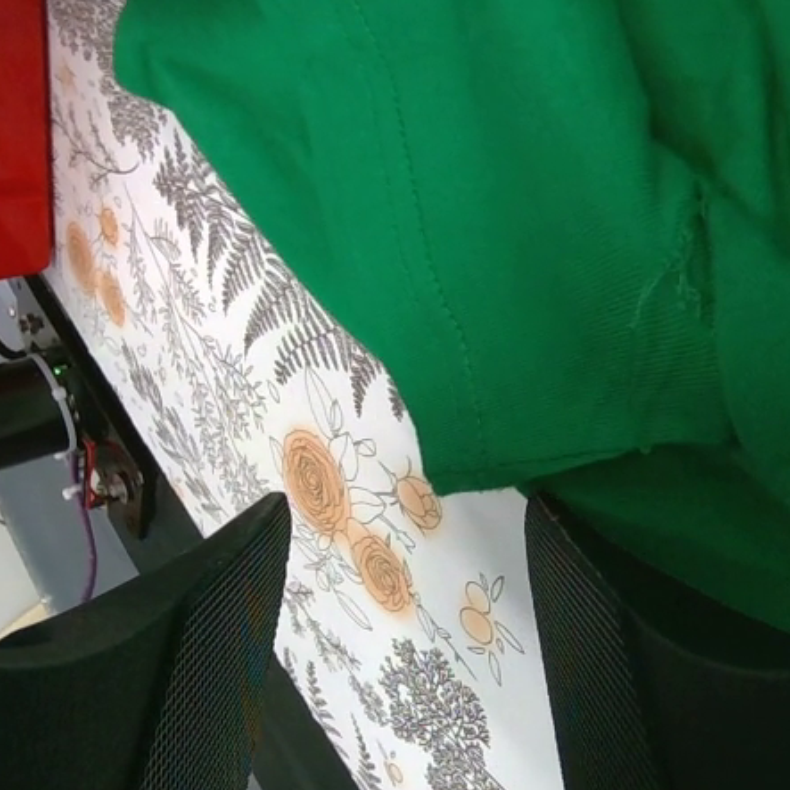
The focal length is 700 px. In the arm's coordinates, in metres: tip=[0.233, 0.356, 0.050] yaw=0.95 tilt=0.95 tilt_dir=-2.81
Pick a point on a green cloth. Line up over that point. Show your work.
Green cloth: at (648, 232)
Spot straight below the gripper: (435, 495)
Offset right in the image ≈ 0.046 m
Offset up in the image ≈ 0.061 m
Image right, in the arm's axes = (cos(yaw), sin(yaw)) = (cos(0.95), sin(0.95)) = (0.582, 0.813)
Image up, in the arm's axes = (-sin(yaw), cos(yaw)) = (-0.813, 0.582)
Move = offset right × image right + offset up × image up = 0.046 × (0.582, 0.813) + 0.061 × (-0.813, 0.582) = (-0.023, 0.073) m
Goal = tip + move = (0.233, 0.356) + (-0.023, 0.073) = (0.210, 0.429) m
Distance to move = √((-0.023)² + 0.073²) = 0.077 m
Lined up already (within 0.02 m)? 0.077 ≥ 0.02, so no
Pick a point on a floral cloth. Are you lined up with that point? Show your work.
Floral cloth: at (405, 633)
Spot straight below the gripper: (435, 495)
Offset right in the image ≈ -0.043 m
Offset up in the image ≈ -0.079 m
Image right, in the arm's axes = (cos(yaw), sin(yaw)) = (cos(0.95), sin(0.95)) = (0.582, 0.813)
Image up, in the arm's axes = (-sin(yaw), cos(yaw)) = (-0.813, 0.582)
Move = offset right × image right + offset up × image up = -0.043 × (0.582, 0.813) + (-0.079) × (-0.813, 0.582) = (0.039, -0.081) m
Goal = tip + move = (0.233, 0.356) + (0.039, -0.081) = (0.272, 0.275) m
Distance to move = √(0.039² + (-0.081)²) = 0.090 m
Lined up (within 0.02 m)? 0.090 ≥ 0.02, so no
